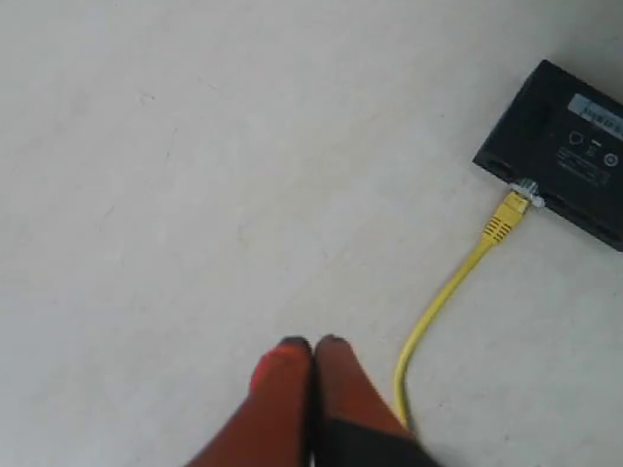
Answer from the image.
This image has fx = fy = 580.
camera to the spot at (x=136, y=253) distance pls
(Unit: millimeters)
291 mm
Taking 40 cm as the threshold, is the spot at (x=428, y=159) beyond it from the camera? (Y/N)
N
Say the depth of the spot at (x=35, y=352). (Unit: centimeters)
28.6 cm
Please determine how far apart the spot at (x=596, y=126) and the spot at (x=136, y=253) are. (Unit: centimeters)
22.4 cm
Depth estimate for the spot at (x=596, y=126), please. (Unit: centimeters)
25.9 cm
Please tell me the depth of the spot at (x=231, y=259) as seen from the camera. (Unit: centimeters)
28.8 cm
